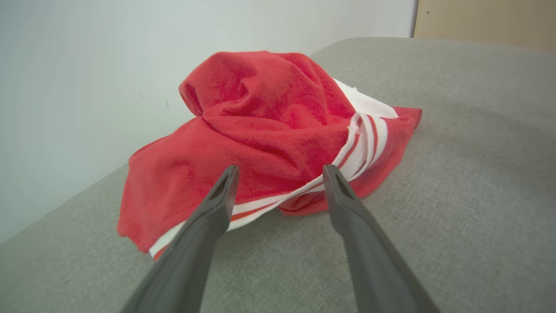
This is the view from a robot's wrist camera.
Judging by eye, the spot at pixel 333,41 is 69.3 cm from the camera.
The real-world distance between the spot at pixel 288,276 and the spot at pixel 256,88 is approximately 12.2 cm.
The depth offset of the spot at pixel 134,91 relative to the spot at pixel 288,276 is 26.2 cm.
